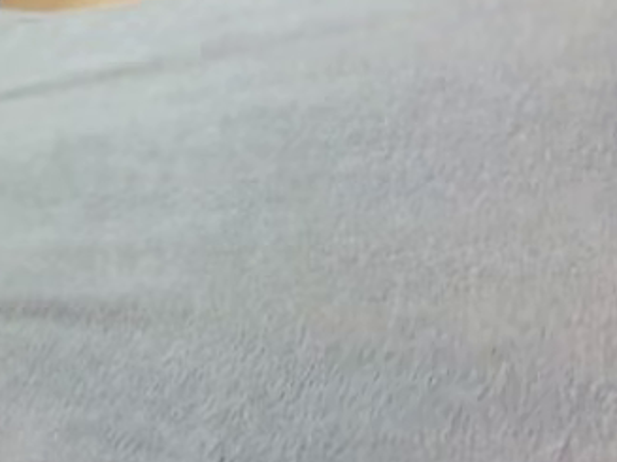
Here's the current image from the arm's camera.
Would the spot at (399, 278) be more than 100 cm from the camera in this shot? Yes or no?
No
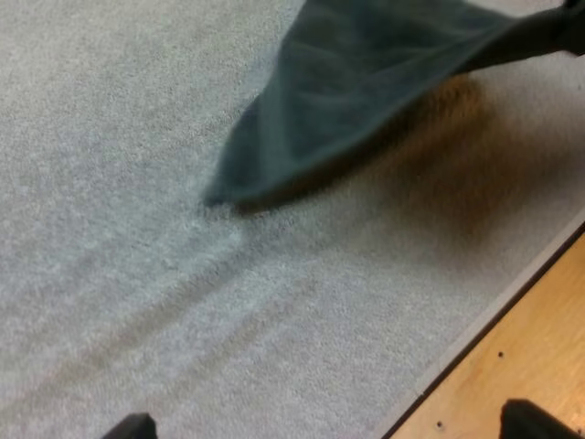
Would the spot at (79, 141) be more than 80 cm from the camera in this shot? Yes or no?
No
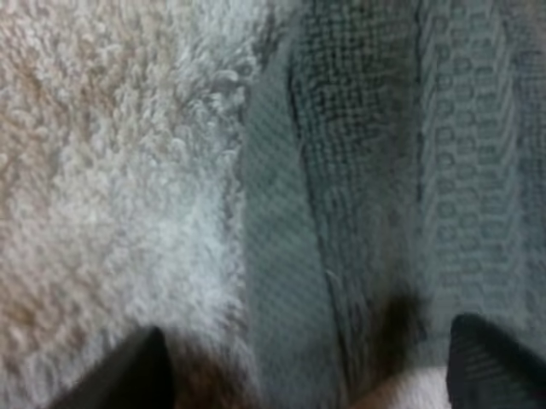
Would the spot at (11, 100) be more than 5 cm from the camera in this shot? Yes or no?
Yes
